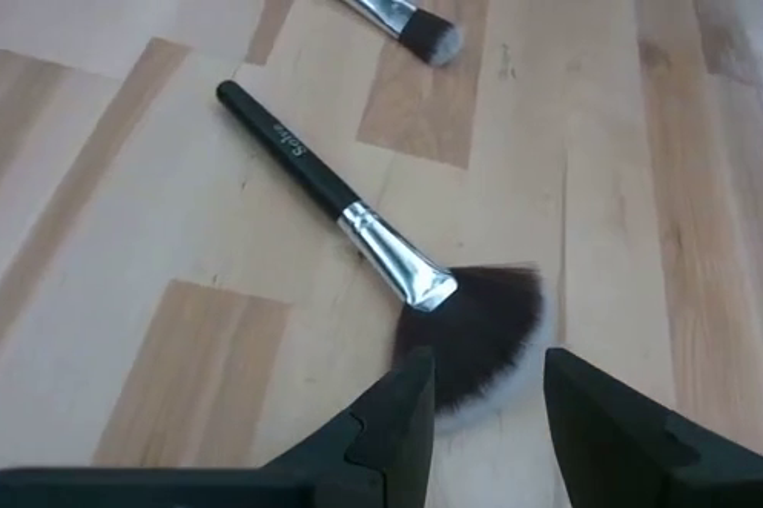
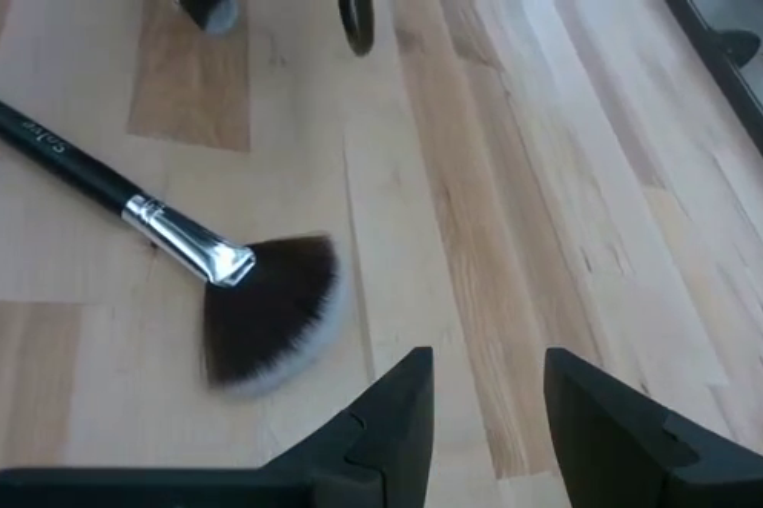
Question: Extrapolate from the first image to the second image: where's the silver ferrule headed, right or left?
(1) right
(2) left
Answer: (2)

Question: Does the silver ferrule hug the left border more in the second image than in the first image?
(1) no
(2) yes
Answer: (2)

